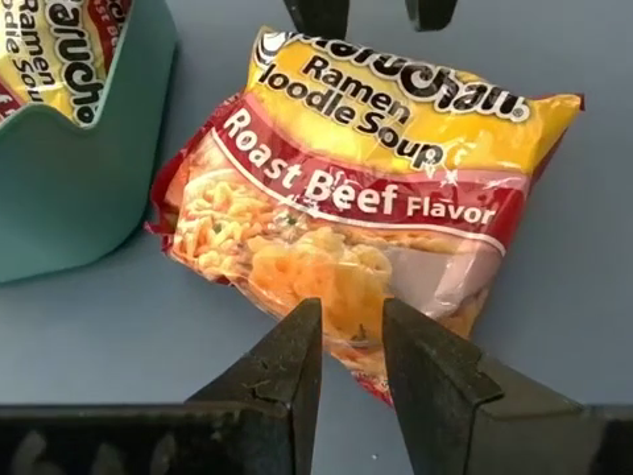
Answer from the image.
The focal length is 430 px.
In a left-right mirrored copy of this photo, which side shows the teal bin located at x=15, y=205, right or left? right
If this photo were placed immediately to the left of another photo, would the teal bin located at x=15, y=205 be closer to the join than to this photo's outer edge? no
